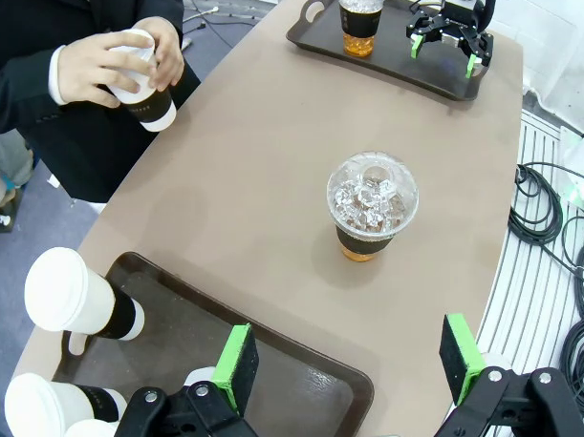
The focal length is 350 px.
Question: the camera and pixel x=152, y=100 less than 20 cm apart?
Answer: No.

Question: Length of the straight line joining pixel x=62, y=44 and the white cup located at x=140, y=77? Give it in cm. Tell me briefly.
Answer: It comes to 18.1 cm.

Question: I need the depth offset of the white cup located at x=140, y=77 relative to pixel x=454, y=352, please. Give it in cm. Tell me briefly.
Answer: Looks like 24.9 cm.

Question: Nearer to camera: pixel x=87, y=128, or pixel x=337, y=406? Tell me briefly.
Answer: pixel x=337, y=406

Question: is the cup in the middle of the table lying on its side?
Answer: no, it's standing upright

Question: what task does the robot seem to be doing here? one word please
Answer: serving

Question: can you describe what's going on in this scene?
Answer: a brownish table has two dark trays on it, with white lidded cups on the near tray and a clear cup of ice standing in the middle of the table. a person in dark clothes is holding another white cup at the side. black robot grippers with green pads are visible near both trays.

